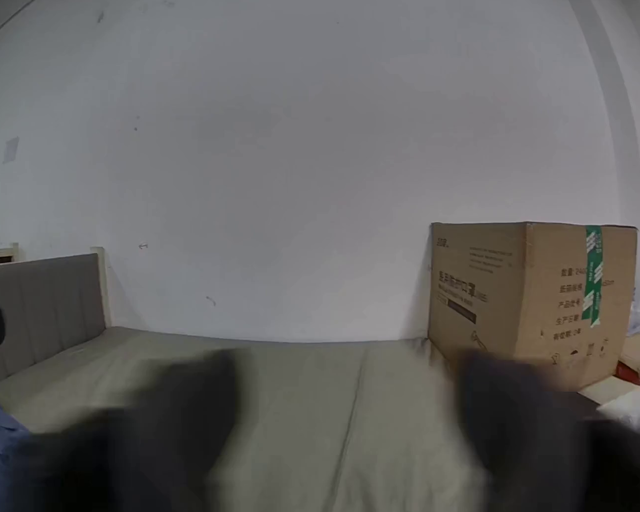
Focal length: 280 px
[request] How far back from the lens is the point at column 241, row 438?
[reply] about 0.544 m
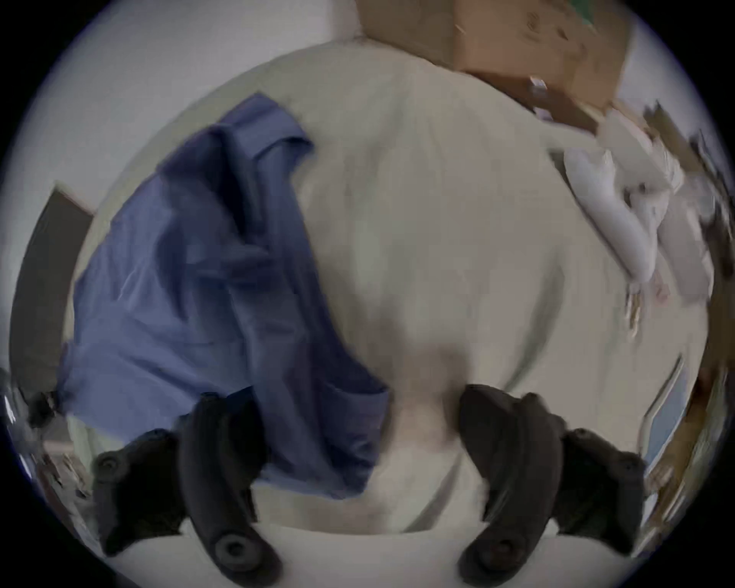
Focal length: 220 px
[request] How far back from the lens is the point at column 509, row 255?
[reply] about 0.100 m
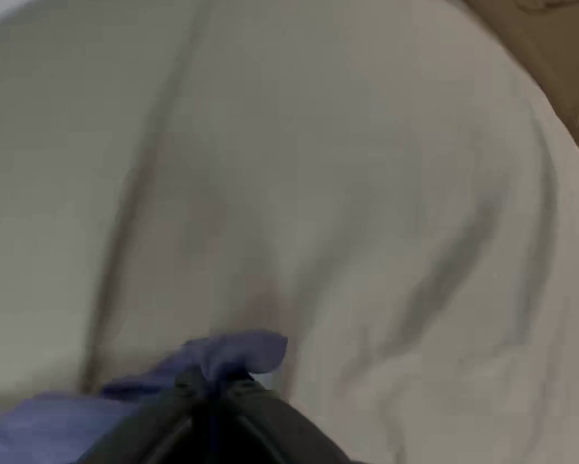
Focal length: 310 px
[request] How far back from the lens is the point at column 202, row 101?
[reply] about 0.206 m
